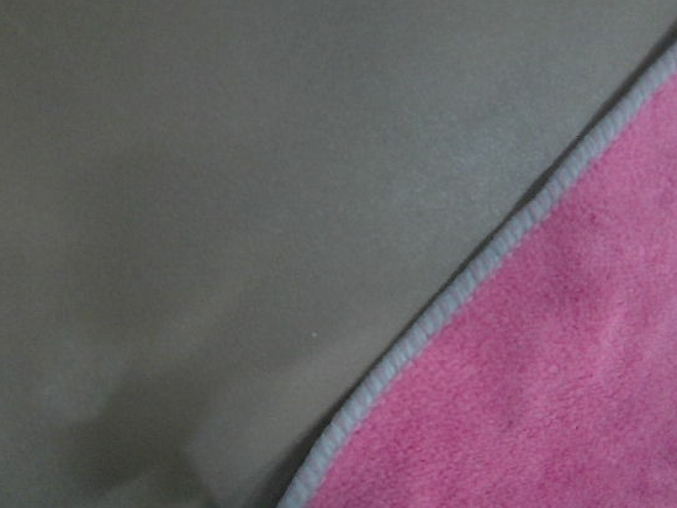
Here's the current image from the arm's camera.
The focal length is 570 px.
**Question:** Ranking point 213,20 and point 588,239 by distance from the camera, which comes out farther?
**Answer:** Point 588,239.

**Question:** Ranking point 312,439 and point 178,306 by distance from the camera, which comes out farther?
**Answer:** Point 312,439.

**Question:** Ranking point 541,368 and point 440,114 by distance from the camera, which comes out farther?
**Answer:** Point 541,368.

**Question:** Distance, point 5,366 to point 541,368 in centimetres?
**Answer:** Around 14.9 centimetres.

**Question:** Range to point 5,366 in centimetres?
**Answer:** Around 12.7 centimetres.

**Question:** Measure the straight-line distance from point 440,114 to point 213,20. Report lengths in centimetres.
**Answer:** Around 6.2 centimetres.

